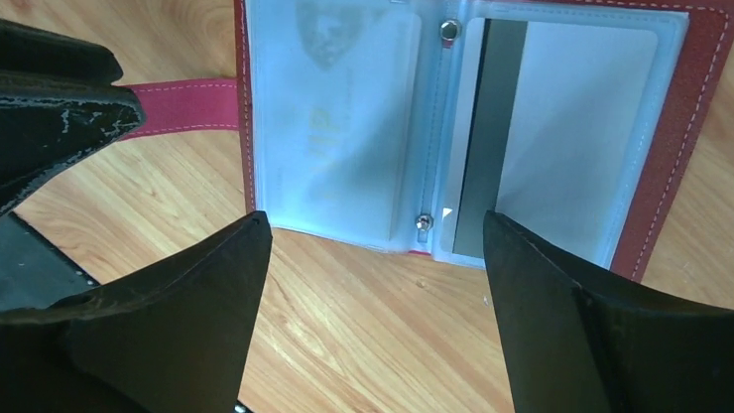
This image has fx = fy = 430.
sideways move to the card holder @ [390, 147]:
right by 1 cm
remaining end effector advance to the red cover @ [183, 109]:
4 cm
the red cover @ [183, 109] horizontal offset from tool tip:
left by 7 cm
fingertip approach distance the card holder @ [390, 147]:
2 cm
